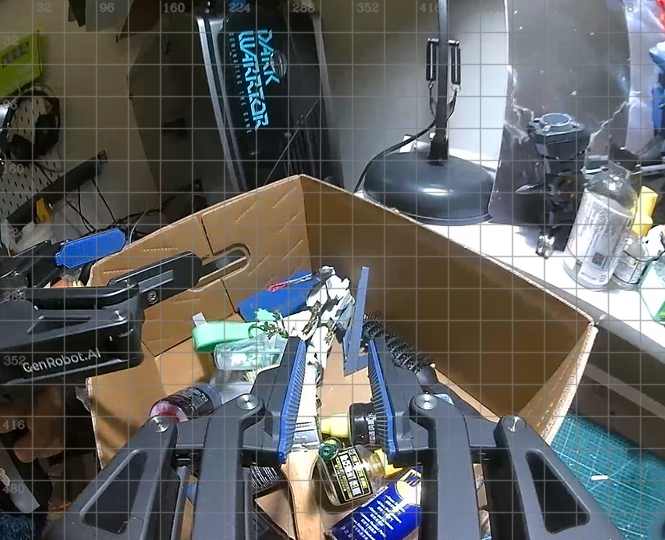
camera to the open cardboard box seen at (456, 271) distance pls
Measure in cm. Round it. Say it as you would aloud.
twenty-one centimetres

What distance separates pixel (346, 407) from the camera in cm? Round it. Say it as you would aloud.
twenty-seven centimetres

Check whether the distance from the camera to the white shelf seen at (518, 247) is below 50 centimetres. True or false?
true

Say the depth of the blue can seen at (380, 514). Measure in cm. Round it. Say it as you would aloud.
fifteen centimetres

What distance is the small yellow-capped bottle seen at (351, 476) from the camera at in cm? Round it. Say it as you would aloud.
seventeen centimetres

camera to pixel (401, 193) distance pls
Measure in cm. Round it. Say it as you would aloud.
twenty-seven centimetres

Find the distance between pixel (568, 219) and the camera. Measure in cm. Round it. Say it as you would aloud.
nineteen centimetres

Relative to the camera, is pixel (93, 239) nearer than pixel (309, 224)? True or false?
true

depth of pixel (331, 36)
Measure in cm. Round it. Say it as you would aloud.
thirty-six centimetres

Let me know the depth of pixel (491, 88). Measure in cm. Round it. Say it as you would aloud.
twenty-seven centimetres

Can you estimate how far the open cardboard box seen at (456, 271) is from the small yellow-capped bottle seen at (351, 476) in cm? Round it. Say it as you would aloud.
seventeen centimetres

